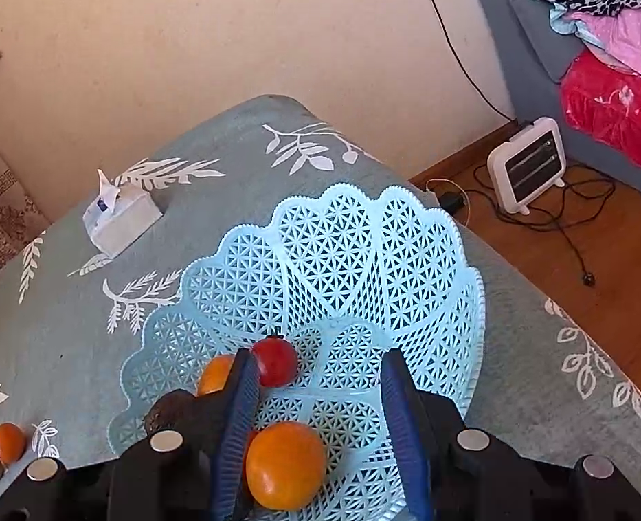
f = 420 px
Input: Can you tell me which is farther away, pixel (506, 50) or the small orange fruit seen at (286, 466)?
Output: pixel (506, 50)
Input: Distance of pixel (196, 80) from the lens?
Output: 117.4cm
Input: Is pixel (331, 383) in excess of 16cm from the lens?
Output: yes
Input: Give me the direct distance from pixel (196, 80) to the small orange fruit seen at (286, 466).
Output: 124.8cm
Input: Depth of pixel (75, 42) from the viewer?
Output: 99.5cm
